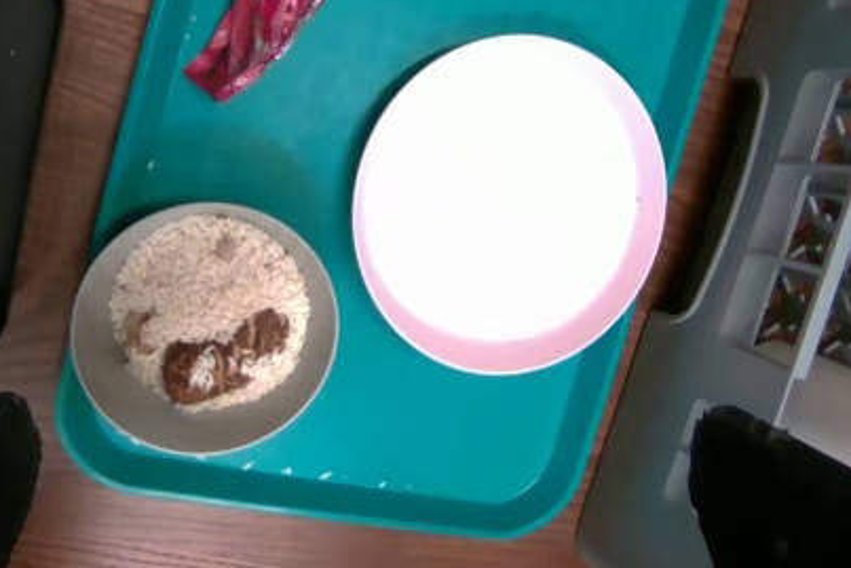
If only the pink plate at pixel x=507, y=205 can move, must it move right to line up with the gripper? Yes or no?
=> No.
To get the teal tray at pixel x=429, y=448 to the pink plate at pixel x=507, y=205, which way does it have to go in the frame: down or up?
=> Up.
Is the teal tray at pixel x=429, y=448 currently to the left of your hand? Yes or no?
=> No.
